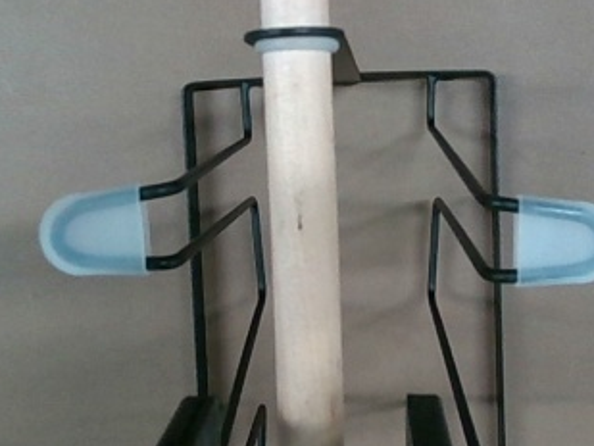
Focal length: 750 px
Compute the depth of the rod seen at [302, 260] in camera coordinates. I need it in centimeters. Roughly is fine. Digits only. 14
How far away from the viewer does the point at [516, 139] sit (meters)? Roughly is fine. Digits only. 0.31
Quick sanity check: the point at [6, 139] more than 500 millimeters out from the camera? no
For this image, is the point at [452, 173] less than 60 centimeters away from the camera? yes
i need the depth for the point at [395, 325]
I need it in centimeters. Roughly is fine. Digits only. 33
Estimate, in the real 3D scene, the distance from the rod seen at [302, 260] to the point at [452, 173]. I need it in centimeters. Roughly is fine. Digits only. 18
